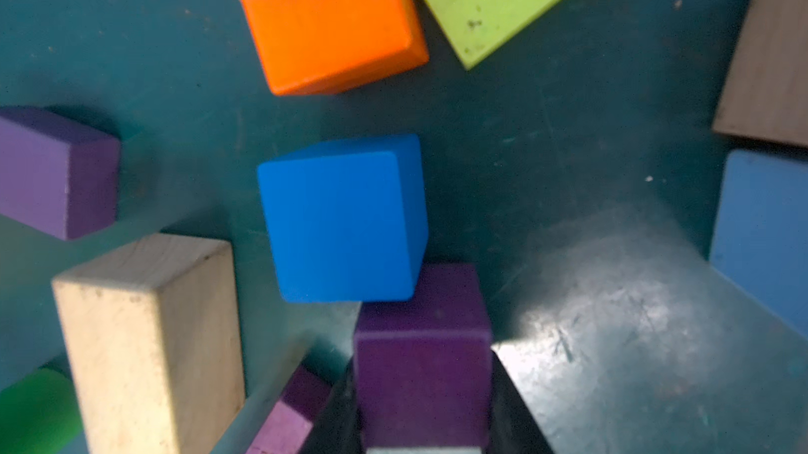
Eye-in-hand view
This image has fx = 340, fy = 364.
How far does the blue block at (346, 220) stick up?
Its top is 3.0 cm up.

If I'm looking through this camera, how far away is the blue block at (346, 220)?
The camera is 6.6 cm from the blue block at (346, 220).

